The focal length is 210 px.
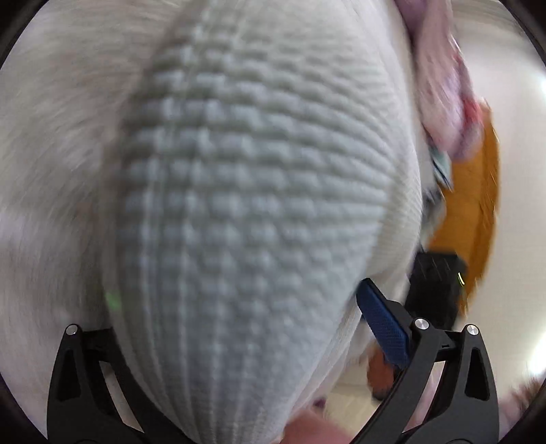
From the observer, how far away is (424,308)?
13.5 centimetres

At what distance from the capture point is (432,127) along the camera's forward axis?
1.401 feet

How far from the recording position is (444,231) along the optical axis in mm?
1089

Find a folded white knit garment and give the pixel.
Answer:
(256, 205)

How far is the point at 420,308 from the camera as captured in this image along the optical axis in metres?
0.139

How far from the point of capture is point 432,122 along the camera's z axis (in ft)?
1.372

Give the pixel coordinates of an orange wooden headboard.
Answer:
(478, 212)

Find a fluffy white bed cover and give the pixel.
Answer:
[51,137]

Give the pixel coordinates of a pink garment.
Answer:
(440, 68)

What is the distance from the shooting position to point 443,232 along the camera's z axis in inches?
42.78
